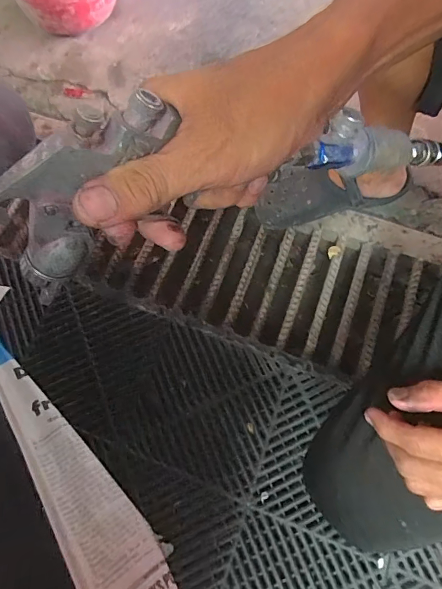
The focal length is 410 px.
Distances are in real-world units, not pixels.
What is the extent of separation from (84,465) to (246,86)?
304 mm

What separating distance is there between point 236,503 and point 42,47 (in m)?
0.915

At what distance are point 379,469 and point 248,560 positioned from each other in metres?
0.325

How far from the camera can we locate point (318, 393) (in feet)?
2.153

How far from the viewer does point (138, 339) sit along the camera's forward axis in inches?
26.74

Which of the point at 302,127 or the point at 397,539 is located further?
the point at 397,539

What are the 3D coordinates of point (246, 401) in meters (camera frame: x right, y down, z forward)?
(0.039, 0.157, 0.660)

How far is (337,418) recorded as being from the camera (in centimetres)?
46.7

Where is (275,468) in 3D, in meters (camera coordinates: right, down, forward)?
(0.081, 0.246, 0.642)

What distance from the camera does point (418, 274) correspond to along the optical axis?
2.318ft

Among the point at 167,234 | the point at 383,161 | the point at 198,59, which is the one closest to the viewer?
the point at 167,234

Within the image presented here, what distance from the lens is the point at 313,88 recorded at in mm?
180

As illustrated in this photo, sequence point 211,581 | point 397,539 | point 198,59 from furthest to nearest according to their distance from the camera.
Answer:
point 198,59
point 211,581
point 397,539

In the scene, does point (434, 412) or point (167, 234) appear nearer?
point (167, 234)

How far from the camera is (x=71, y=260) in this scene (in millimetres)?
229

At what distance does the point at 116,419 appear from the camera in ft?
2.159

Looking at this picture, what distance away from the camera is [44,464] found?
1.128 ft

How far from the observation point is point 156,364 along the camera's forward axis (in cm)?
67.2

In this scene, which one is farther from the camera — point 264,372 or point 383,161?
point 264,372

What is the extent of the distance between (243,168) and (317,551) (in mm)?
607

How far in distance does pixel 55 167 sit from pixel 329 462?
38.0 cm

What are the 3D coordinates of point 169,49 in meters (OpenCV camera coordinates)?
(-0.106, -0.501, 0.780)

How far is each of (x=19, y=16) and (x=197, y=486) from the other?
984 millimetres
